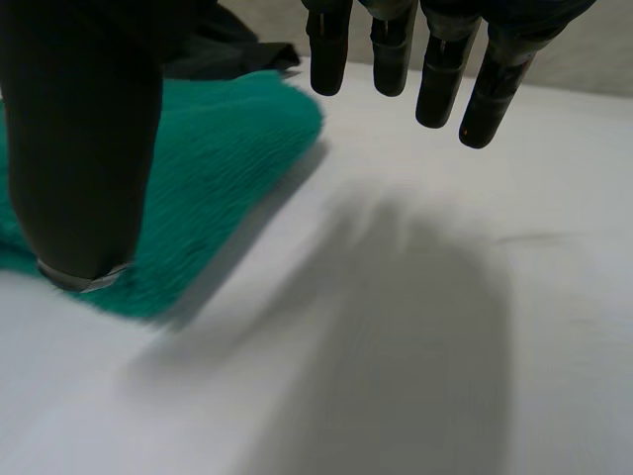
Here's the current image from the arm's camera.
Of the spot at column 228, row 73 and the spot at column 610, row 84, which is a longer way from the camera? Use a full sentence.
Out of the spot at column 228, row 73 and the spot at column 610, row 84, the one further from the camera is the spot at column 610, row 84.
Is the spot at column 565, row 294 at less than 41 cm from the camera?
yes
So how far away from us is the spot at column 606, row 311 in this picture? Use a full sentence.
From the look of it, the spot at column 606, row 311 is 16.0 cm from the camera.
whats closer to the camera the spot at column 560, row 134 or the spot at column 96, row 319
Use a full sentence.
Weighing the spot at column 560, row 134 against the spot at column 96, row 319 for camera distance, the nearer is the spot at column 96, row 319.
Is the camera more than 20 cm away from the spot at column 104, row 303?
no
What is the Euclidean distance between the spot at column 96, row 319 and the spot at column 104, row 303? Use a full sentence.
distance from the spot at column 96, row 319 to the spot at column 104, row 303 is roughly 0.6 cm
